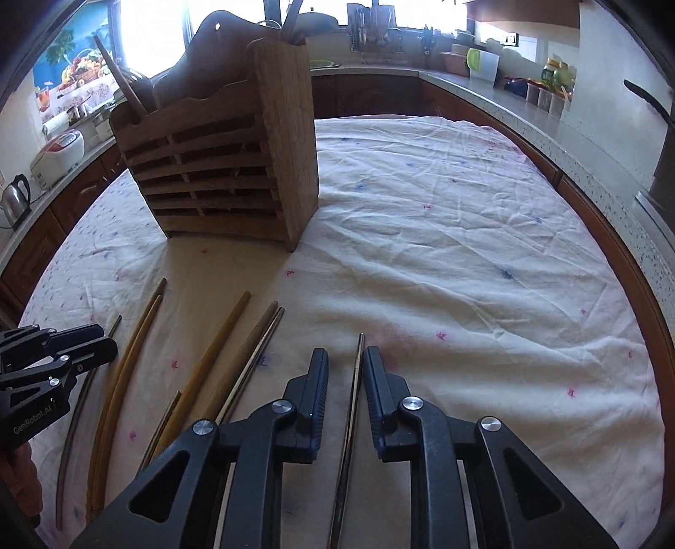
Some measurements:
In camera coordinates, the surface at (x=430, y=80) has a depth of 26 inches.
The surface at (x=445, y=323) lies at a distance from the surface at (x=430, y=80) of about 38 inches.
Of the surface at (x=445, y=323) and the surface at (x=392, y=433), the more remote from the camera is the surface at (x=445, y=323).
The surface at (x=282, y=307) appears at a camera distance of 6 inches.
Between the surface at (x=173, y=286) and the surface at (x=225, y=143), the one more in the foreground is the surface at (x=225, y=143).
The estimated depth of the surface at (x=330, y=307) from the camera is 6 inches.
